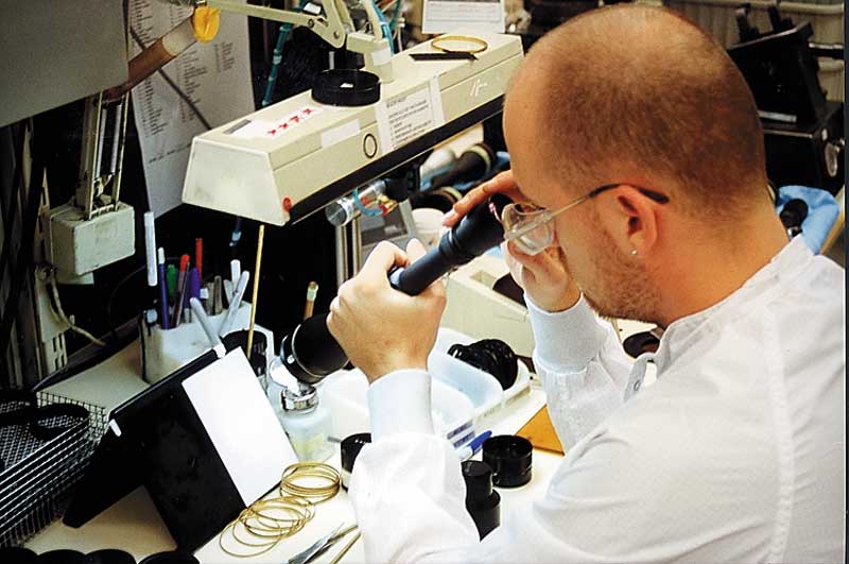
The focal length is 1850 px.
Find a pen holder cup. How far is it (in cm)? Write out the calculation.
Pixel: (190, 343)
Opposite edges: (142, 356), (266, 329)
Apparent size = √((266 − 142)² + (356 − 329)²) = 127 px
Physical size ≈ 12.9 cm
Distance from the camera = focal length × physical size / apparent size = 1850 × 12.9 / 127 = 187.9 cm
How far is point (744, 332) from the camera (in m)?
1.406
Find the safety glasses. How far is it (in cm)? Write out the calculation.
Pixel: (539, 219)
Opposite edges: (505, 234), (664, 195)
Apparent size = √((664 − 505)² + (234 − 195)²) = 164 px
Physical size ≈ 13.5 cm
Distance from the camera = focal length × physical size / apparent size = 1850 × 13.5 / 164 = 152.3 cm
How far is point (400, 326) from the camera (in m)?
1.573
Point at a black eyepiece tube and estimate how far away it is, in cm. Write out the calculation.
Pixel: (412, 279)
Opposite edges: (287, 369), (509, 201)
Apparent size = √((509 − 287)² + (369 − 201)²) = 278 px
Physical size ≈ 24.4 cm
Distance from the camera = focal length × physical size / apparent size = 1850 × 24.4 / 278 = 162.4 cm
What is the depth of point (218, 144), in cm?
160.1
